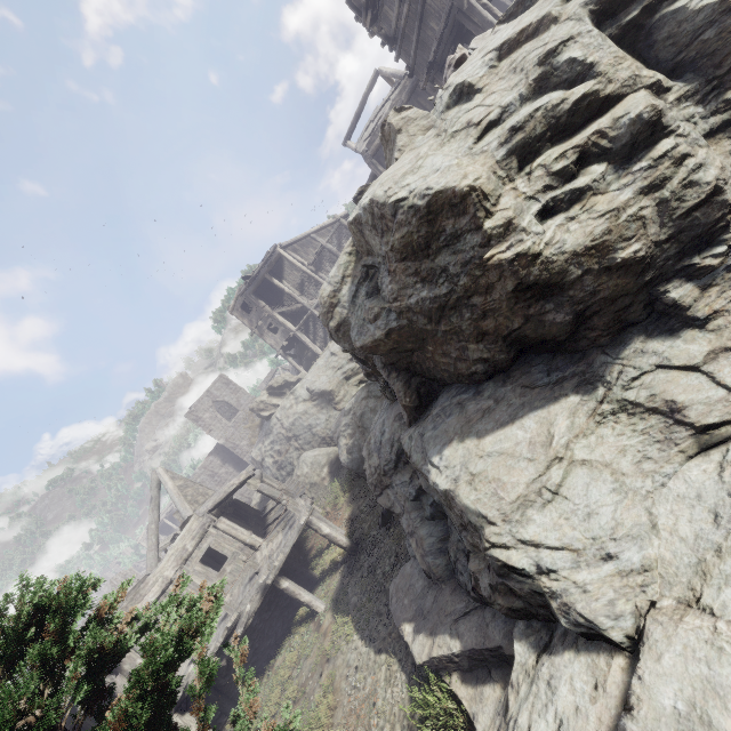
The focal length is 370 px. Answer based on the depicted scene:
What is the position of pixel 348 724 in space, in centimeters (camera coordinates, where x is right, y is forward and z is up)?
(-38, 830, -815)

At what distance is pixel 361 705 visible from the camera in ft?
27.4

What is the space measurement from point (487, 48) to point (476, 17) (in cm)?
935

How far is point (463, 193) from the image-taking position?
4.40 metres

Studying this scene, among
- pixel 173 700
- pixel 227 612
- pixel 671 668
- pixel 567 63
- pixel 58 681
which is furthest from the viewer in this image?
pixel 227 612

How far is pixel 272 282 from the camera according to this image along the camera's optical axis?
30406mm

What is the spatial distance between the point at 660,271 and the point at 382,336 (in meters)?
3.88

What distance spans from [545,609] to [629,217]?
4.65 meters

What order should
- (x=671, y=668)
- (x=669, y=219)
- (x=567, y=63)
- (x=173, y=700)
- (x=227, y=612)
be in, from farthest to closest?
(x=227, y=612) → (x=173, y=700) → (x=567, y=63) → (x=669, y=219) → (x=671, y=668)

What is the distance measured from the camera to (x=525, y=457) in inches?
188

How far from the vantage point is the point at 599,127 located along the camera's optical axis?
4.32m

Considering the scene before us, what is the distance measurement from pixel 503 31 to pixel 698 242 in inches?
165

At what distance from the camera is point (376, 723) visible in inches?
299

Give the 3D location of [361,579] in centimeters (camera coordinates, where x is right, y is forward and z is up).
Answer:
(-13, 1197, -701)

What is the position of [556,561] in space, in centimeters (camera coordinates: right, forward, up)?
(215, 411, -220)

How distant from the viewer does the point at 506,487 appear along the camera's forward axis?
15.5 feet

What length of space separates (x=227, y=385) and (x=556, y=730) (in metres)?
40.8

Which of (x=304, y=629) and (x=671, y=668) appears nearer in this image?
(x=671, y=668)

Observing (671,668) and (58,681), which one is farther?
(58,681)

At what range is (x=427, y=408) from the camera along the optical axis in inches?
281

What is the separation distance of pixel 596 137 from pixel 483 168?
1283 millimetres

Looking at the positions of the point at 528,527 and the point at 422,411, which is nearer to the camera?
the point at 528,527

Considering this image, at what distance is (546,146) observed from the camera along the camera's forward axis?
459 cm
